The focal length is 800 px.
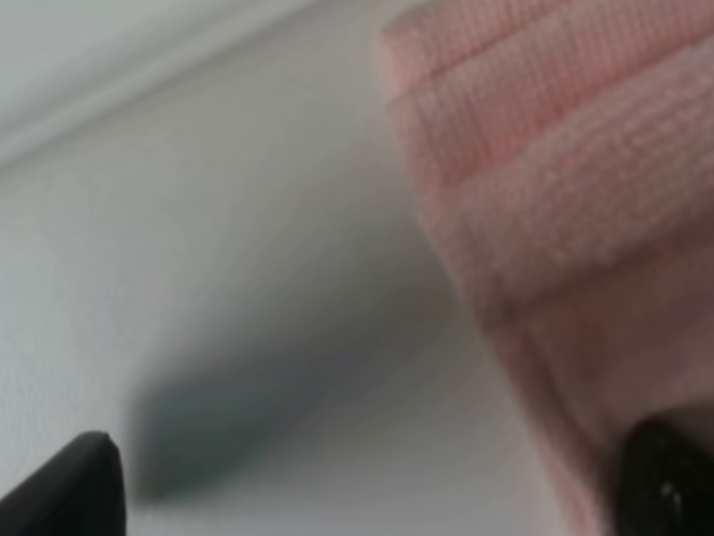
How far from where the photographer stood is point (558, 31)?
0.348ft

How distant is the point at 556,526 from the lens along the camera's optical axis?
0.13 metres

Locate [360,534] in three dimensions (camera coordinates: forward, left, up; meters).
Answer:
(0.127, -0.001, -0.042)

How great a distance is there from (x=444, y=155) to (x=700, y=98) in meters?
0.03

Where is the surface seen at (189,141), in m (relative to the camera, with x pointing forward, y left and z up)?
(0.110, 0.023, 0.017)

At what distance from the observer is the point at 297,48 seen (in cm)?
10.7

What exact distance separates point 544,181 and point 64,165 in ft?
0.22

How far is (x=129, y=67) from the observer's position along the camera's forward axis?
0.11 m

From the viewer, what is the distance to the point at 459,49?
10.7cm

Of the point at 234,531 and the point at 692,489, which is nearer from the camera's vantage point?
the point at 692,489

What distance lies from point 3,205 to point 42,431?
35 millimetres

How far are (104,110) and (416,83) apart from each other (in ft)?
0.14

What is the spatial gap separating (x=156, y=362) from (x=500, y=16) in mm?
69

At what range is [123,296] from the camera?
0.380 ft

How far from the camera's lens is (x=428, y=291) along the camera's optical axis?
11.6cm

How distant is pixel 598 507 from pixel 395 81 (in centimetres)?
6.7

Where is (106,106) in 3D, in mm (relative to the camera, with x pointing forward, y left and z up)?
(108, 34, 22)

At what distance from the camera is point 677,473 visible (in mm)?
94

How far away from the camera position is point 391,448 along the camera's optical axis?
4.83 inches
